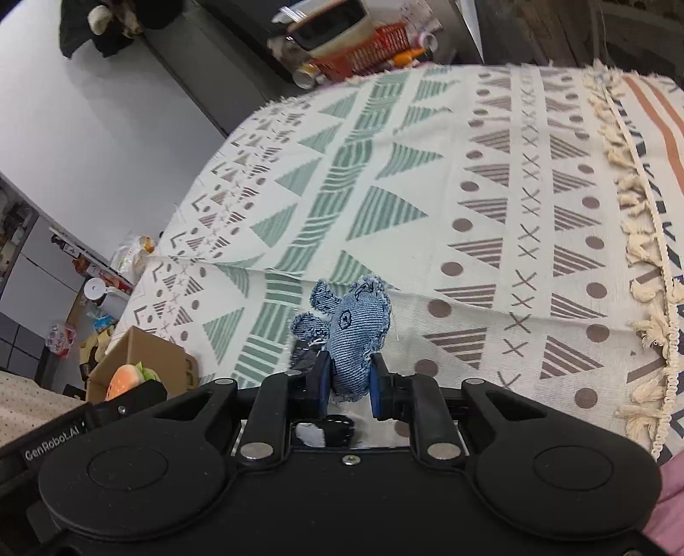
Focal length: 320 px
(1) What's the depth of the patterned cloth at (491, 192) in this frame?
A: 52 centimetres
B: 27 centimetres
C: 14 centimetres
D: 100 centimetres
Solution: B
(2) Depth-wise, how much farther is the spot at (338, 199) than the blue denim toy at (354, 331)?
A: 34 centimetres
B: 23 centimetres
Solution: B
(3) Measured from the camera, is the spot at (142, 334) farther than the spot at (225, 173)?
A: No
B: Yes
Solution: A
